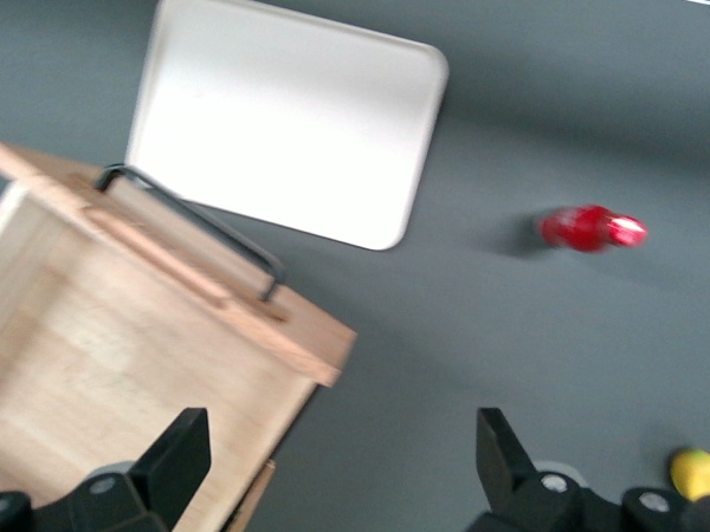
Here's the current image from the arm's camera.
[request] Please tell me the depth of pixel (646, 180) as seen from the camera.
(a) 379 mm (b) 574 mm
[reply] b
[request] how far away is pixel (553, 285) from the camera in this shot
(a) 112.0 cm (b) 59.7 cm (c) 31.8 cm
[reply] b
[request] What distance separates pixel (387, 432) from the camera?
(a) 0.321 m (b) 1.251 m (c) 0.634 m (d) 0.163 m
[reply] c
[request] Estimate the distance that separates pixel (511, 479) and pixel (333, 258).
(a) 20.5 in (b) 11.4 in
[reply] a
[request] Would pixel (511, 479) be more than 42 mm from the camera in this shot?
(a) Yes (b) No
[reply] a
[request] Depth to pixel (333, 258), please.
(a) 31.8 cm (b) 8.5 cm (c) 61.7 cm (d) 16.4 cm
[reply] c
